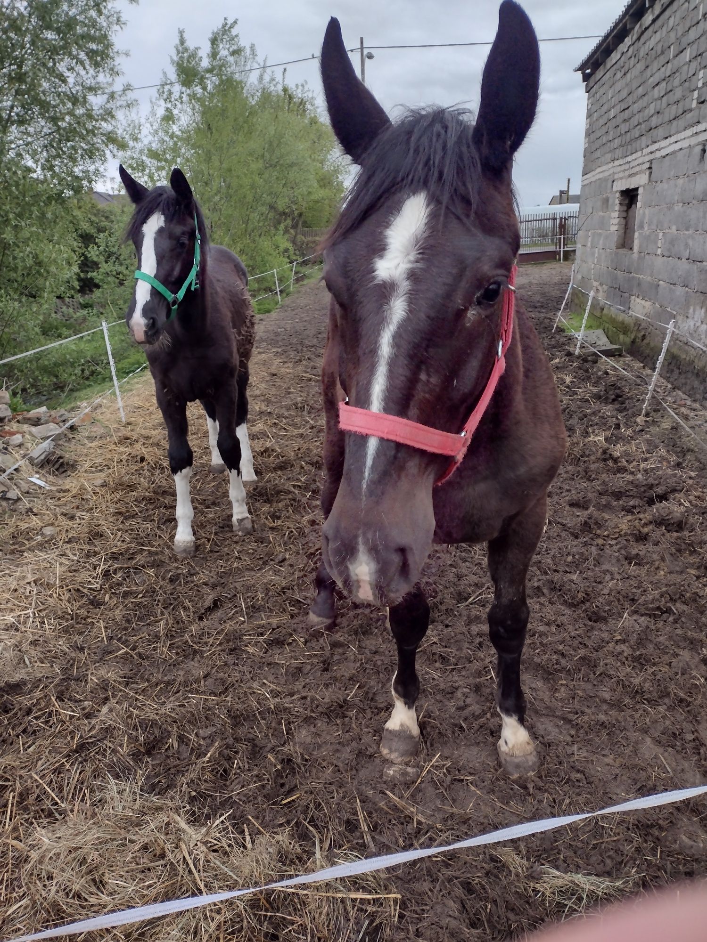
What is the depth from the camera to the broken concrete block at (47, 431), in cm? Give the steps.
Edges: (32, 435), (61, 428)
Physical span across the line of sight ≈ 29.5 cm
Apparent span = √((61 - 32)² + (435 - 428)²) = 30 px
Focal length ≈ 550 px
Depth = focal length × physical span / apparent span = 550 × 29.5 / 30 = 540.8 cm
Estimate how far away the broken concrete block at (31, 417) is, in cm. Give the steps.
Edges: (18, 421), (49, 412)
Physical span across the line of sight ≈ 34.5 cm
Apparent span = √((49 - 18)² + (421 - 412)²) = 32 px
Depth = focal length × physical span / apparent span = 550 × 34.5 / 32 = 593.0 cm
